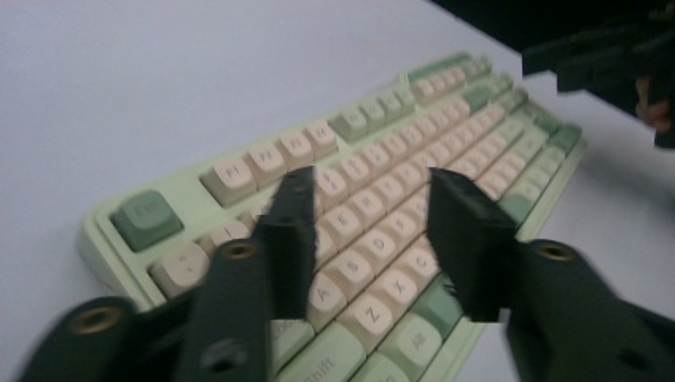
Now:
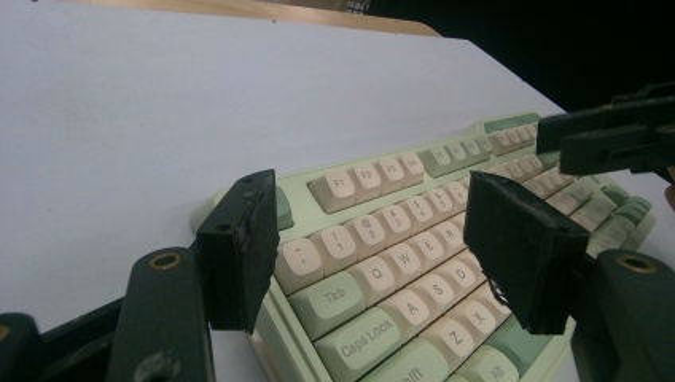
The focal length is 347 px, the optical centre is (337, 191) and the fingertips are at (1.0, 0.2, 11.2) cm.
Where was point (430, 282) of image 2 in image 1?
[344, 260]
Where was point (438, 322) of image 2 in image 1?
[355, 301]
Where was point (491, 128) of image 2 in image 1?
[415, 76]
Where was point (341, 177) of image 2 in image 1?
[235, 165]
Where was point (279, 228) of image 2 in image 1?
[158, 237]
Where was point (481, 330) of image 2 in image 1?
[400, 300]
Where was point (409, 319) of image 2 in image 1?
[320, 307]
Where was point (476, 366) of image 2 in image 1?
[396, 339]
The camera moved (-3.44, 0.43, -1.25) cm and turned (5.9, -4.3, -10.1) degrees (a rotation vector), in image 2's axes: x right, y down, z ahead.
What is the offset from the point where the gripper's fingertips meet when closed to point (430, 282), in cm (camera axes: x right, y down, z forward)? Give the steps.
In image 1: (344, 260)
Lens distortion: small
Without the rotation = (344, 260) rotated by (-5.9, 4.3, 10.1) degrees = (355, 301)
Disparity in x = 355 − 430 = -75 px
Pixels from centre = 355 − 337 = 18 px
Depth = (focal length × move right − pixels from centre × move ahead) / disparity = (347 × (-3.44) − 18 × (-1.25)) / (-75) = (-1193.68 − (-22.5)) / (-75) = -1171.18 / (-75) = 15.6 cm
Right of the camera = (x − centre x) × depth / focal length = (430 − 337) × 15.6 / 347 = 4.2 cm
Down from the camera = (y − centre y) × depth / focal length = (282 − 191) × 15.6 / 347 = 4.1 cm
From the fingertips = (right, down, depth) − fingertips = (4.2, 4.1, 15.6) − (1.0, 0.2, 11.2) = (3.2, 3.9, 4.4) cm
Between the fingers? no
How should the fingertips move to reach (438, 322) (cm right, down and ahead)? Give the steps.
In image 1: (355, 301)
Lens distortion: small
Without the rotation = (355, 301) rotated by (-5.9, 4.3, 10.1) degrees = (359, 346)
Disparity in x = 359 − 438 = -79 px
Pixels from centre = 359 − 337 = 22 px
Depth = (focal length × move right − pixels from centre × move ahead) / disparity = (347 × (-3.44) − 22 × (-1.25)) / (-79) = (-1193.68 − (-27.5)) / (-79) = -1166.18 / (-79) = 14.8 cm
Right of the camera = (x − centre x) × depth / focal length = (438 − 337) × 14.8 / 347 = 4.3 cm
Down from the camera = (y − centre y) × depth / focal length = (322 − 191) × 14.8 / 347 = 5.6 cm
From the fingertips = (right, down, depth) − fingertips = (4.3, 5.6, 14.8) − (1.0, 0.2, 11.2) = (3.3, 5.4, 3.6) cm
Between the fingers? no
